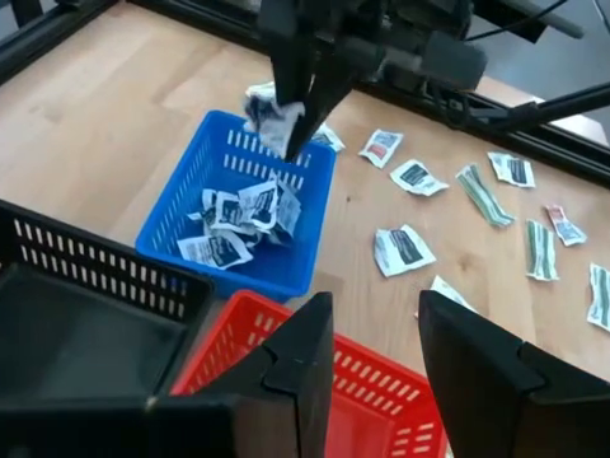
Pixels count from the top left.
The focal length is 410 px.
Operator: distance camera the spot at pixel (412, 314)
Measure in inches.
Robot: roughly 13.6 inches
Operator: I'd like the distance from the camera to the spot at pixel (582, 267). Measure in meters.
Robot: roughly 0.429 meters
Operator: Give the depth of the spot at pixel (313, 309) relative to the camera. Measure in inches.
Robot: roughly 3.6 inches
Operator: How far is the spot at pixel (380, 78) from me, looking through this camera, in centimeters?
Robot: roughly 52.4 centimeters
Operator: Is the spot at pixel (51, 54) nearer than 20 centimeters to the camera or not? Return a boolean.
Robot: false
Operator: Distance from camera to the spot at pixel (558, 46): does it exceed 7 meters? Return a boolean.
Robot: false
